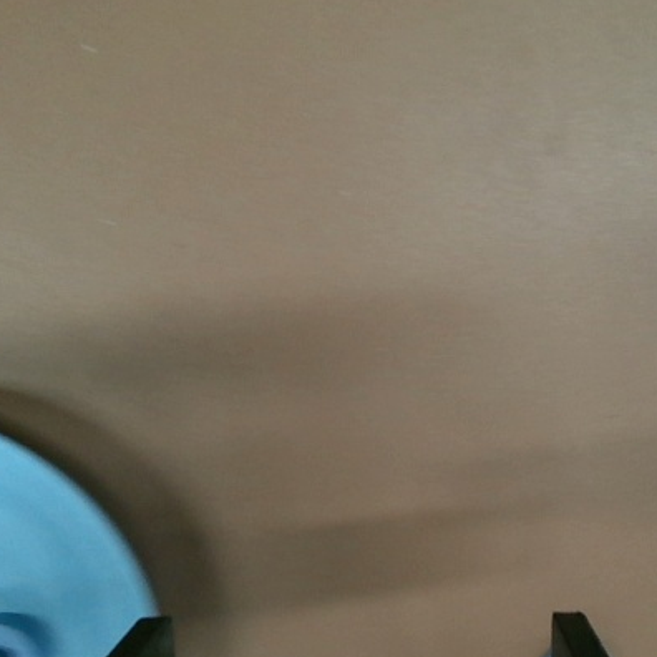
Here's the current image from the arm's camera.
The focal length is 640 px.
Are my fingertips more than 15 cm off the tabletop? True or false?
false
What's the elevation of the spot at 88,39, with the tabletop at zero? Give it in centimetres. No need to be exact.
0 cm
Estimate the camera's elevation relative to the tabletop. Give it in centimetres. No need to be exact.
24 cm
